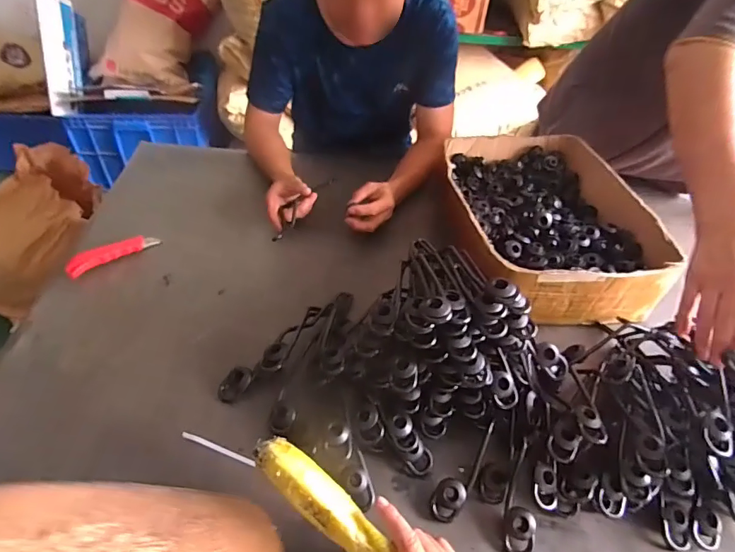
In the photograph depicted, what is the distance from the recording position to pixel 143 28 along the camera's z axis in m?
1.86

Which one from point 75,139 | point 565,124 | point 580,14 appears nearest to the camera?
point 565,124

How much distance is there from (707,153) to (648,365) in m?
0.29

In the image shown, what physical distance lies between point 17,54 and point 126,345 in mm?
2192

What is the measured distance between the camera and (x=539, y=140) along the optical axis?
3.173 feet

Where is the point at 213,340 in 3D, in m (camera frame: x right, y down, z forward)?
(-0.231, 0.096, 0.657)

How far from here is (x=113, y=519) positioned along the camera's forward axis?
17.26 inches

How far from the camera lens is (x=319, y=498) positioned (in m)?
0.44

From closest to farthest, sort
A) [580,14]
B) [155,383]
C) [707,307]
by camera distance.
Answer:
[707,307] < [155,383] < [580,14]

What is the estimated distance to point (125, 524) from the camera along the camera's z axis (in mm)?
438

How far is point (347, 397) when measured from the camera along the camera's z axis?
1.845ft

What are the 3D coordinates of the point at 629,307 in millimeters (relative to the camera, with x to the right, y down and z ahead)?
(432, 52, 724)

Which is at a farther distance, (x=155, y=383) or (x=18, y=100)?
(x=18, y=100)

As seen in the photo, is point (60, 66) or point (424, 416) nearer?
point (424, 416)

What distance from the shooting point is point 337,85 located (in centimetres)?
98.2

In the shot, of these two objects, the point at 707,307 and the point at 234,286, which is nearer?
the point at 707,307

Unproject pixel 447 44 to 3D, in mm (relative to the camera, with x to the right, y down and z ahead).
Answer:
(162, -469, 891)

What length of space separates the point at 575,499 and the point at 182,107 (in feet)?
6.66

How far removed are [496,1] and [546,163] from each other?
1504 millimetres

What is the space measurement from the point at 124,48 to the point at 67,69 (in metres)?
0.24

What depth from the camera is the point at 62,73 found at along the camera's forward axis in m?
1.80

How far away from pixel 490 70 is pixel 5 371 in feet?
6.30

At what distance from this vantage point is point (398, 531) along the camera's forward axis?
1.401 ft
